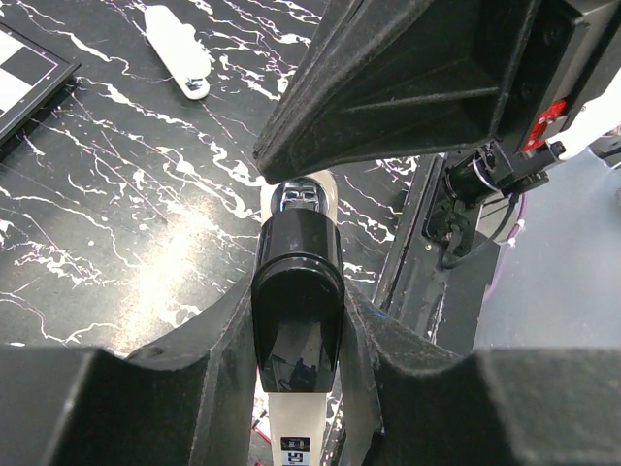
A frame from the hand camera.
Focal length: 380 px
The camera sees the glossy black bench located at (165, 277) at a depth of 37.2 cm.
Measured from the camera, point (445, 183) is 51.0 cm away.
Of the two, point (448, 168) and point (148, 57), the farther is point (448, 168).
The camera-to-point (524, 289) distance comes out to 51.2 cm.
